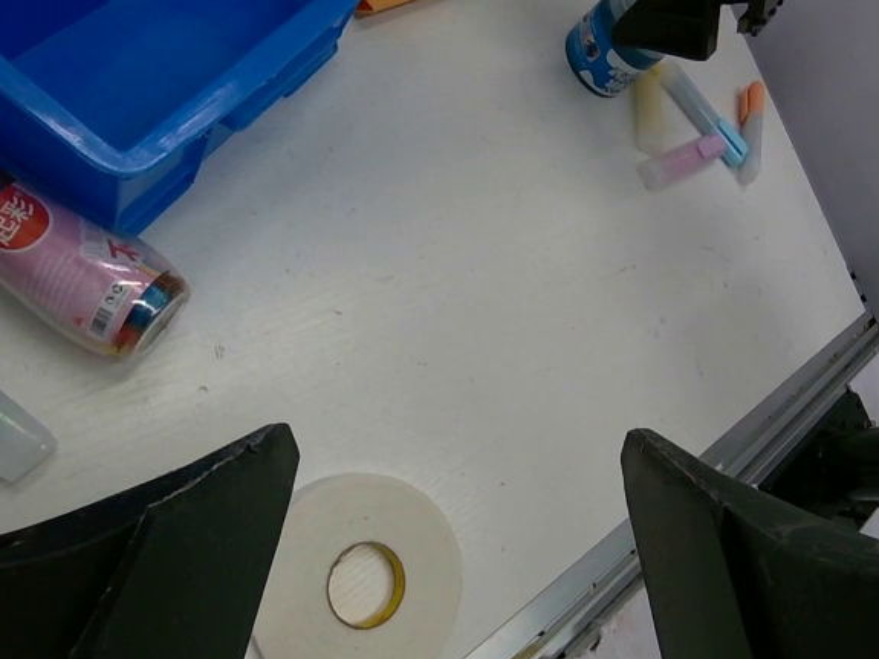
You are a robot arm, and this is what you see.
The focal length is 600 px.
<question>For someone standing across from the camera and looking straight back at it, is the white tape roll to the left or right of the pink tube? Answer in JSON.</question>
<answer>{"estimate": "left"}</answer>
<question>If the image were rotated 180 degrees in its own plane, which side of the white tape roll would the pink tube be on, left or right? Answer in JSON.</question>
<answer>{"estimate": "right"}</answer>
